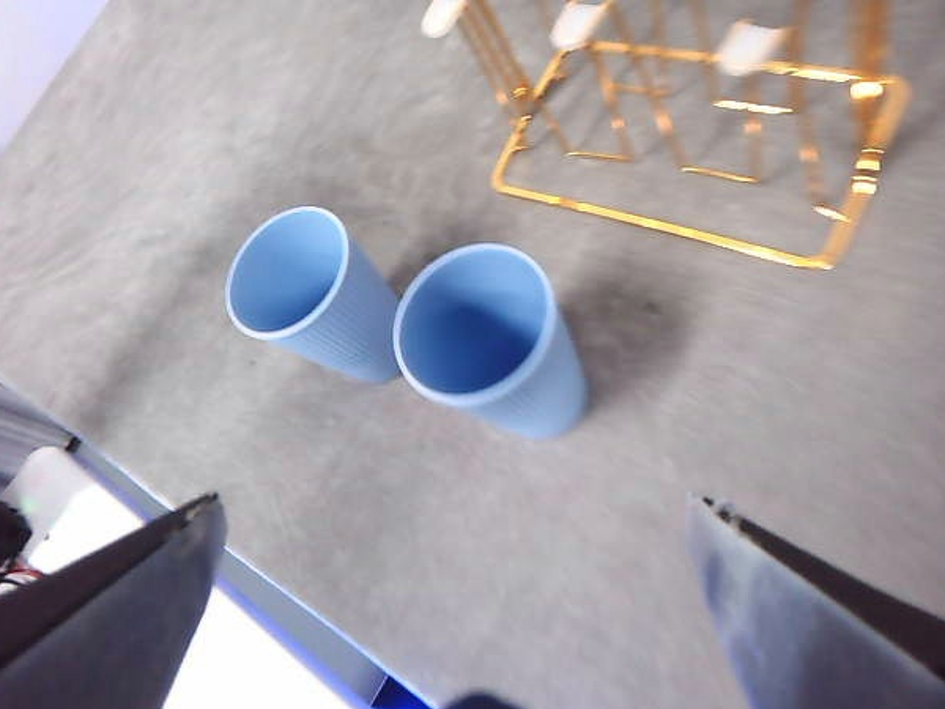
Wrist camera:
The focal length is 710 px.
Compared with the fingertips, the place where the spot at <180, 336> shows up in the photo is higher.
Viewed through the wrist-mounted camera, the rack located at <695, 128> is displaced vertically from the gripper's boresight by 0.055 m up.
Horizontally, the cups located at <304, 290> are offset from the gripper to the left.
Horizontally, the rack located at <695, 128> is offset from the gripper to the right.
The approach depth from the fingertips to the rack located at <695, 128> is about 0.360 m.
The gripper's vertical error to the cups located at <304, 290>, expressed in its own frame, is 0.043 m down.
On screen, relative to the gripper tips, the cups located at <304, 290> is higher.
